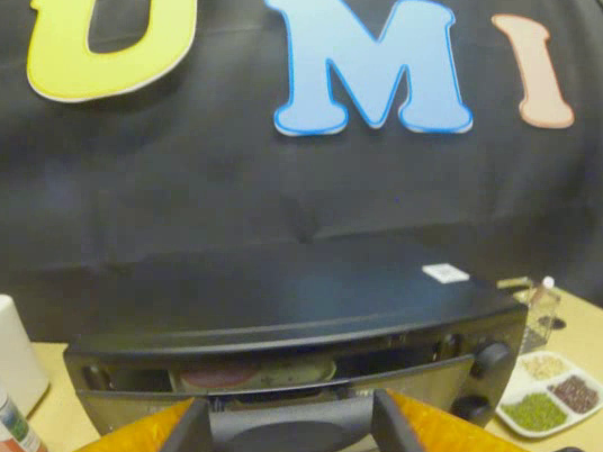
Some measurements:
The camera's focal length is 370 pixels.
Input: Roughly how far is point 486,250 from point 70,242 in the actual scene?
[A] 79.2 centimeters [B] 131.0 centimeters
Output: A
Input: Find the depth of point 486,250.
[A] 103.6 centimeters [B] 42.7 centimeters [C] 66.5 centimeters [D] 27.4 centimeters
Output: C
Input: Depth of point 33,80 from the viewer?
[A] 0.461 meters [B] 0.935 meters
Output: A
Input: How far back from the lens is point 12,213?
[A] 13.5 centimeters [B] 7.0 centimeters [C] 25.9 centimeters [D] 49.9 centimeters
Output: D
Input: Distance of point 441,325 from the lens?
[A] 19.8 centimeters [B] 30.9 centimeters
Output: A
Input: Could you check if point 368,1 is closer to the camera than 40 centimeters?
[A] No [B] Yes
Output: A
